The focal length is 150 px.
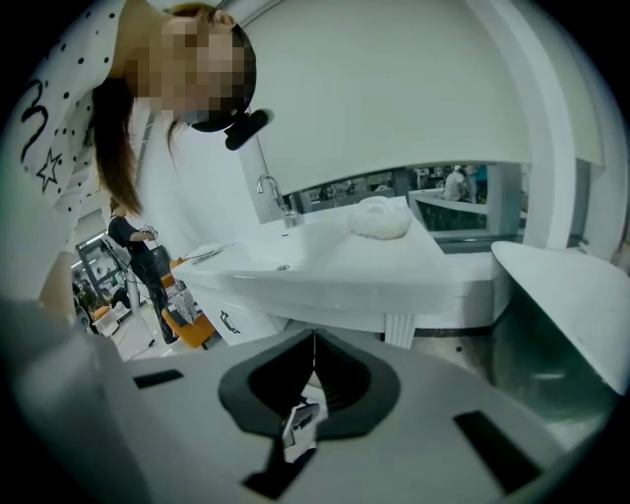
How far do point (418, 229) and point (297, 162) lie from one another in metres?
0.755

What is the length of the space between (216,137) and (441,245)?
1568 millimetres

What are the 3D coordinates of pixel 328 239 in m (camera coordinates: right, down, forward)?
(0.040, -0.044, 0.445)

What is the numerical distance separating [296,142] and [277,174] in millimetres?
234

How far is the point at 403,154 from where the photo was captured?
0.546 metres

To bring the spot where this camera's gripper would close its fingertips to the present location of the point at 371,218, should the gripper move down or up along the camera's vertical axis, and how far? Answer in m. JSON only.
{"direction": "up", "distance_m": 0.139}

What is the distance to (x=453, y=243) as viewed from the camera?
0.719m

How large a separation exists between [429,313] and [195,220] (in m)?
1.693

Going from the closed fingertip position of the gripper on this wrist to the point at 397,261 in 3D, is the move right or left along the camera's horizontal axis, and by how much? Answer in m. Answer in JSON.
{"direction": "right", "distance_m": 0.127}

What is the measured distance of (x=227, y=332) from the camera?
0.652 m

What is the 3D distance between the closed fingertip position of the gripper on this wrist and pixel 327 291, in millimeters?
85

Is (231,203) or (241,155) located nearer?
(241,155)

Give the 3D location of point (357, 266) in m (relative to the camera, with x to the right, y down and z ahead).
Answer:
(0.068, 0.019, 0.228)

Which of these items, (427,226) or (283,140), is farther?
(427,226)

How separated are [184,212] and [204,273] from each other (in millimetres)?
1461

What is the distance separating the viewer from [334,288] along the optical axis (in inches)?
7.13

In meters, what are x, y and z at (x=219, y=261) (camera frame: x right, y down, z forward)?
(-0.448, 0.034, 0.619)

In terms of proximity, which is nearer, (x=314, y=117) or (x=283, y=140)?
(x=314, y=117)

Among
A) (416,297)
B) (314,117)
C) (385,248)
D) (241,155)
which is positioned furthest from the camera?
(241,155)

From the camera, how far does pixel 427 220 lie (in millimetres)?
1176

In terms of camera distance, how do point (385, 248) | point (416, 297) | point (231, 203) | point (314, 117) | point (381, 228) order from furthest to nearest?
point (231, 203), point (314, 117), point (381, 228), point (385, 248), point (416, 297)

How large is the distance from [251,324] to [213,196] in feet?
3.192

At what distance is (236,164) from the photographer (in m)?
0.726

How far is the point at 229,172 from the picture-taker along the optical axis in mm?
770

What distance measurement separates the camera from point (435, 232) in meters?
0.996

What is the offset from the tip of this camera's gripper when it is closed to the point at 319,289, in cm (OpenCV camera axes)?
(1.3, -0.6, 8.5)

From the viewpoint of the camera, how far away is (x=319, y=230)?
55.7 centimetres
